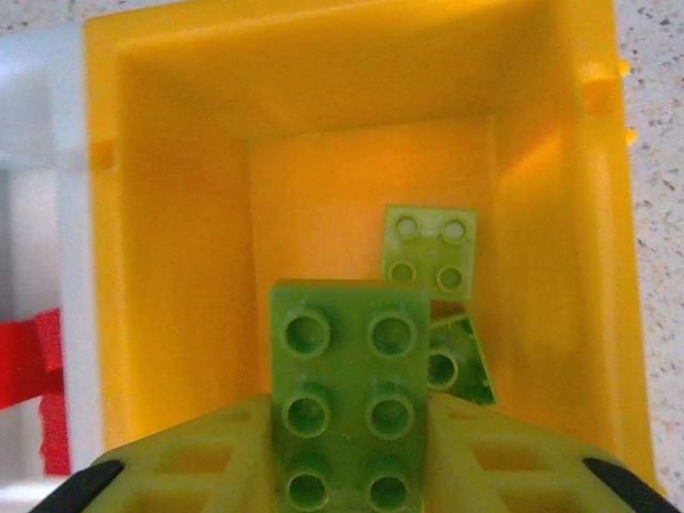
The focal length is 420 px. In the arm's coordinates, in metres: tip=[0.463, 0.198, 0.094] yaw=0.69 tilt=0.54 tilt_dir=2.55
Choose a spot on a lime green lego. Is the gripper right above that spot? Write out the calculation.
Lime green lego: pixel (347, 395)
Where the gripper would land: (349, 416)
Error right in the image: about 0.002 m
Error up in the image: about 0.007 m
Image right, in the arm's axes = (cos(yaw), sin(yaw)) = (cos(0.69), sin(0.69)) = (0.771, 0.637)
Image up, in the arm's axes = (-sin(yaw), cos(yaw)) = (-0.637, 0.771)
Move = error right * image right + error up * image up = 0.002 * (0.771, 0.637) + 0.007 * (-0.637, 0.771) = (-0.003, 0.007) m
Target = tip + move = (0.463, 0.198) + (-0.003, 0.007) = (0.460, 0.205) m
Length of the move = sqrt((-0.003)^2 + 0.007^2) = 0.008 m
Lined up (within 0.02 m)? 0.008 < 0.02, so yes
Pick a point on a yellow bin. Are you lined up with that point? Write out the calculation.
Yellow bin: pixel (171, 267)
Where the gripper would land: (349, 416)
Error right in the image: about -0.051 m
Error up in the image: about 0.034 m
Image right, in the arm's axes = (cos(yaw), sin(yaw)) = (cos(0.69), sin(0.69)) = (0.771, 0.637)
Image up, in the arm's axes = (-sin(yaw), cos(yaw)) = (-0.637, 0.771)
Move = error right * image right + error up * image up = -0.051 * (0.771, 0.637) + 0.034 * (-0.637, 0.771) = (-0.061, -0.006) m
Target = tip + move = (0.463, 0.198) + (-0.061, -0.006) = (0.402, 0.192) m
Length of the move = sqrt((-0.061)^2 + (-0.006)^2) = 0.061 m
Lined up (within 0.02 m)? 0.061 >= 0.02, so no
